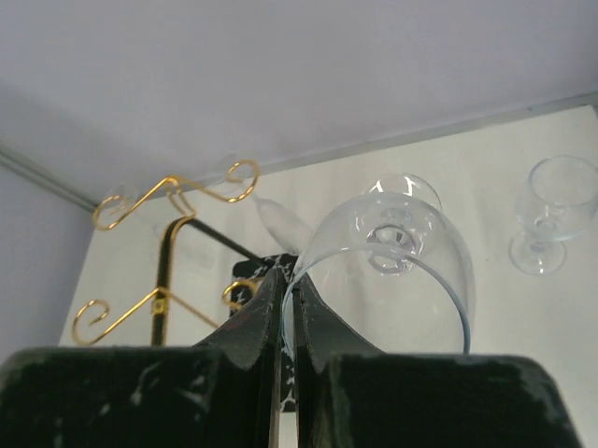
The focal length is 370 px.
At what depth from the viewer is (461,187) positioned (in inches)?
24.16

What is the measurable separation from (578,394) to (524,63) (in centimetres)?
47.9

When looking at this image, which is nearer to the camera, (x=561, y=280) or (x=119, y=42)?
(x=561, y=280)

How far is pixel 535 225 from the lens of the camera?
1.354ft

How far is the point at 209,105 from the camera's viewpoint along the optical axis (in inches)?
26.69

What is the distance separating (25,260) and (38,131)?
0.307 m

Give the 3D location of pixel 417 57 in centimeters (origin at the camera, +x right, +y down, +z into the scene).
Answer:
(18.5, -26.6, 57.0)

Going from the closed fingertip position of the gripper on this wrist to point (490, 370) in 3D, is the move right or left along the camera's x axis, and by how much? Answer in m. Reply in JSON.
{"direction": "right", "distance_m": 0.021}

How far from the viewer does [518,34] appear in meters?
0.527

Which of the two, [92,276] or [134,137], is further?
[92,276]

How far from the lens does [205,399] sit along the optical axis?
3.1 centimetres

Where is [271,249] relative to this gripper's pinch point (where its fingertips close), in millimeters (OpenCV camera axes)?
(-49, 23, 560)

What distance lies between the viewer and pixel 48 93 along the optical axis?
0.665m

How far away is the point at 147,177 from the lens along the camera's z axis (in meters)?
0.903

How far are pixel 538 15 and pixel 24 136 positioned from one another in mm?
968

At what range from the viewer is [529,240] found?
1.744 feet

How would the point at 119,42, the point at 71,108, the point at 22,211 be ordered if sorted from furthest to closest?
the point at 22,211 → the point at 71,108 → the point at 119,42

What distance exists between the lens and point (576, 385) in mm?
446

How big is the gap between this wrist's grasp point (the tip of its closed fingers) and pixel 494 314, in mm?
471

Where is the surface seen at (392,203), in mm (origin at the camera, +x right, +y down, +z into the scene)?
(56, -14, 218)

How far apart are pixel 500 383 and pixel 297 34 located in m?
0.593

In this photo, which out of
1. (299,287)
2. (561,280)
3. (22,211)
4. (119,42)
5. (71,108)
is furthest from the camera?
(22,211)

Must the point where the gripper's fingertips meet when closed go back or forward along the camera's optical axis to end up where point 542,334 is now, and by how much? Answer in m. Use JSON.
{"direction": "forward", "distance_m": 0.331}

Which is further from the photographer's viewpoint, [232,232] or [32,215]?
[32,215]

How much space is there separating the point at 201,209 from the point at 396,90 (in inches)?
18.96

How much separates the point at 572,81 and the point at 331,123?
0.405m

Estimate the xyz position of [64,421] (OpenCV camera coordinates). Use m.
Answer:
(-0.019, 0.016, 0.030)
